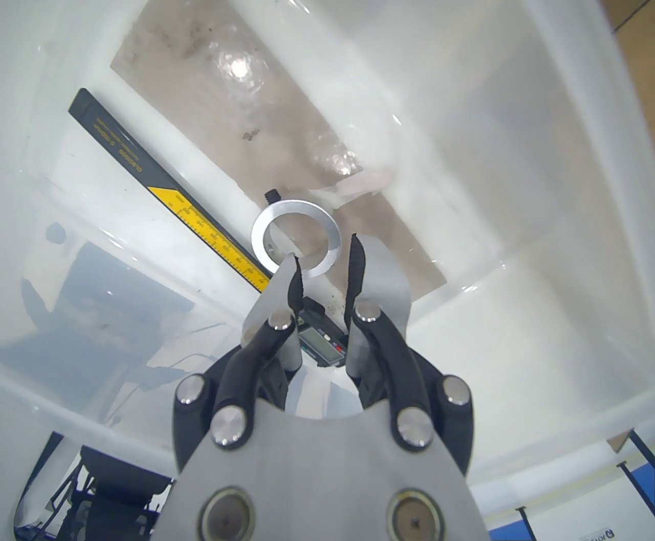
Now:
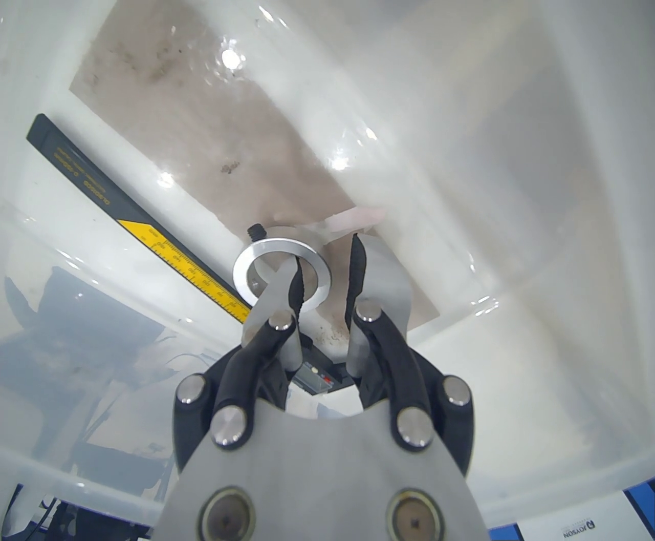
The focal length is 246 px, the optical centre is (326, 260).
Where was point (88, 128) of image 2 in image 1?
[125, 101]
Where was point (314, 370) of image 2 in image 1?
[326, 337]
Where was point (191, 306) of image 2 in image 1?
[210, 275]
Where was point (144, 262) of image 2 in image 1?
[169, 230]
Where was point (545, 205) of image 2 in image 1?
[542, 166]
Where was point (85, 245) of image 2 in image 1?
[115, 214]
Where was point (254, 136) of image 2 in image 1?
[272, 104]
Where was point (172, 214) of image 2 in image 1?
[196, 182]
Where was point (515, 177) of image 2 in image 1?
[511, 138]
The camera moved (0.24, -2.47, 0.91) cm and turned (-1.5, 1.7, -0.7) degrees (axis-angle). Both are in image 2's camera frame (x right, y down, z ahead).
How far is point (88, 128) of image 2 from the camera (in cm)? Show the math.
In image 1: (125, 101)
Lens distortion: too large to triangulate
Estimated depth ≈ 9.8 cm
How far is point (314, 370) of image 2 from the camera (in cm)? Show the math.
In image 1: (326, 337)
Lens distortion: small
With the camera's turn undone = (326, 337) rotated by (1.5, -1.7, 0.7) degrees = (318, 330)
Shift in y = 330 - 370 = -40 px
Pixels from centre = 330 - 260 = 70 px
Depth = (focal length × move down - pixels from centre × move ahead) / shift = (246 × (-2.47) - 70 × 0.91) / (-40) = (-607.62 - 63.7) / (-40) = -671.32 / (-40) = 16.8 cm
